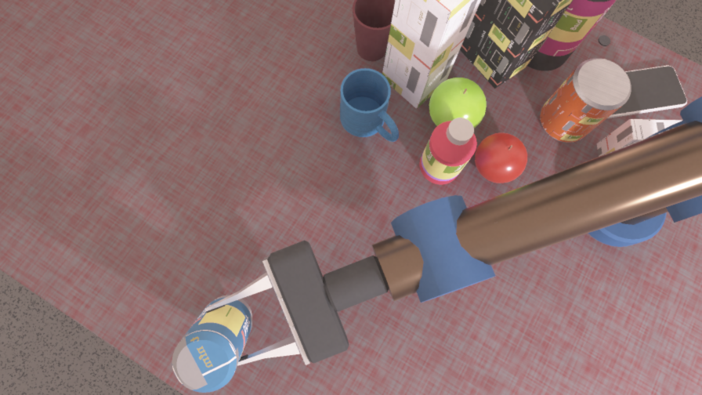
Report the depth value at the cup seen at x=375, y=18. A rough figure will do. Write numbers in words.
seventy centimetres

Answer this for the image: the jar seen at x=213, y=346 closer to the camera than the surface at x=80, y=260? True or false?
true

What's the distance from my viewpoint to the surface at x=606, y=191? A rough figure will do. Write numbers in words.
forty-three centimetres

Find the distance between the jar seen at x=213, y=346 and the cup seen at x=375, y=18. A rough figure will do. Write numbers in words.
fifty centimetres

